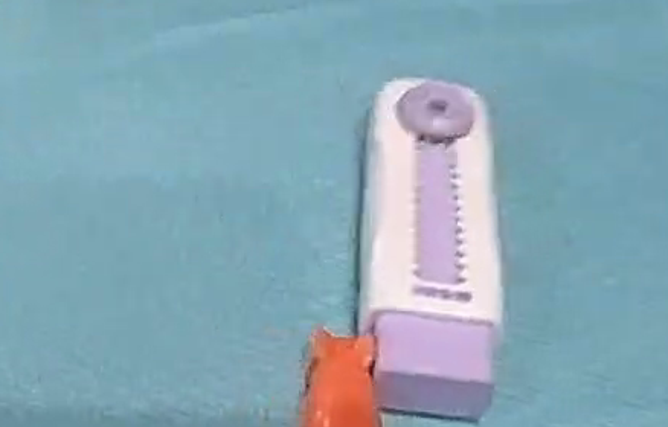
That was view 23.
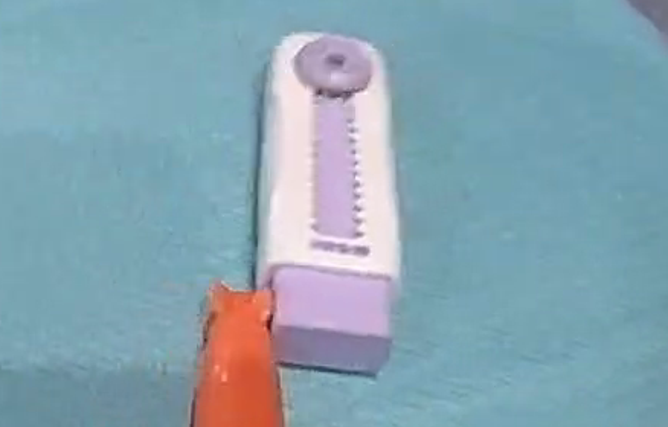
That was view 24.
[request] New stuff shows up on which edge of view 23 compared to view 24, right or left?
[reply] Left
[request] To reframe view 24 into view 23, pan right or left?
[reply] Left
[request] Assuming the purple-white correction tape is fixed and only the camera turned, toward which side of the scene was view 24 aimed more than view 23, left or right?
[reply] Right
